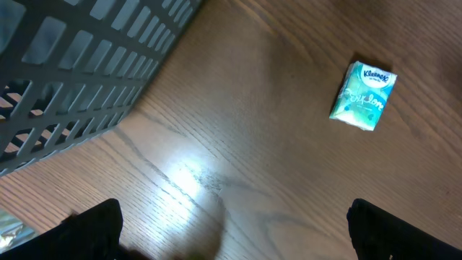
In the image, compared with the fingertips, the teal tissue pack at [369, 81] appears higher.
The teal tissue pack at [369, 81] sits 0.265 m from the gripper's fingertips.
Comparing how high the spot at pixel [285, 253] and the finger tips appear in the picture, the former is lower.
